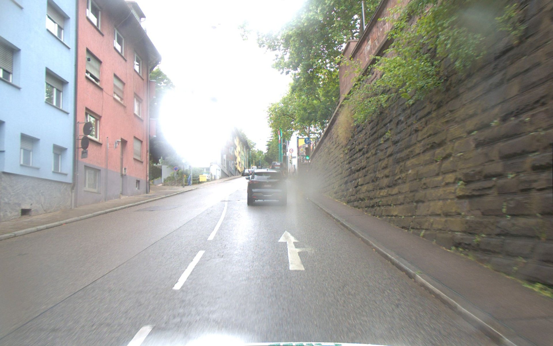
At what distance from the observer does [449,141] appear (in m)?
9.51

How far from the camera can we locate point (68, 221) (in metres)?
15.6

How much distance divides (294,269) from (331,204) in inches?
499

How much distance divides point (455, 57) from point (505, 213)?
3.03 metres

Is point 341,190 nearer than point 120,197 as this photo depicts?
Yes

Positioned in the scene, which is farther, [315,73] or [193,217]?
[315,73]

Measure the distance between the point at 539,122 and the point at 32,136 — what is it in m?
16.1

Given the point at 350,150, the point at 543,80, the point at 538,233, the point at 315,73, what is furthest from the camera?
the point at 315,73

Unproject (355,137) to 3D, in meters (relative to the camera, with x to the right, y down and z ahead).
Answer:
(3.33, -1.39, 20.79)

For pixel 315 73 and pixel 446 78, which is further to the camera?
pixel 315 73

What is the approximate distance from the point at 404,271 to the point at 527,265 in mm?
1941

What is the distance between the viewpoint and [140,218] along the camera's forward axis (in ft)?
52.9

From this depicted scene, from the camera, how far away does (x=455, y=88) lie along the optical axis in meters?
9.63

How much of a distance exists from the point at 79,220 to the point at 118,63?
13.0 m

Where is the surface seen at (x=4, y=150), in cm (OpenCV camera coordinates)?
(-888, -59, 1493)

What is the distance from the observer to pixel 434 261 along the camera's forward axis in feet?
24.8

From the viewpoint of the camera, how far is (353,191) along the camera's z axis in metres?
18.7

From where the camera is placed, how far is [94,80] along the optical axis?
23.3 metres

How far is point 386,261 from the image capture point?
8223mm

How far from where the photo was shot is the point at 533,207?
6.11m

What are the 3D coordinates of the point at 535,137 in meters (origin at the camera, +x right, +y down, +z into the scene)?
(3.44, -0.42, 6.29)

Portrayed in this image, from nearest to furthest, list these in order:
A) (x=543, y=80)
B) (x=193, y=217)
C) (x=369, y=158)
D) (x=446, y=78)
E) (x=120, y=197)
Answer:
(x=543, y=80), (x=446, y=78), (x=193, y=217), (x=369, y=158), (x=120, y=197)

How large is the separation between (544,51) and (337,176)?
17475 millimetres
